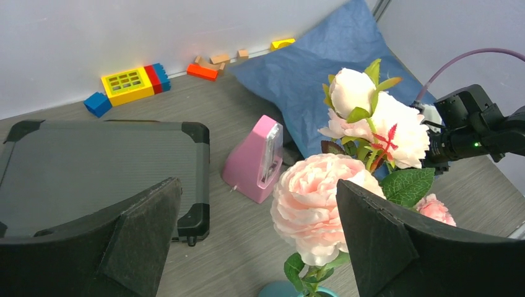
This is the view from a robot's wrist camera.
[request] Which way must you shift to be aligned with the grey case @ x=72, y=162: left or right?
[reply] left
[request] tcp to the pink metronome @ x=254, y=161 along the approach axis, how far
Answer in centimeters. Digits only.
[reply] 20.1
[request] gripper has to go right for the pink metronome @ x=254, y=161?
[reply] no
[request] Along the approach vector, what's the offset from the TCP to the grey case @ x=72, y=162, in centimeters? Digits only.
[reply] 18.4
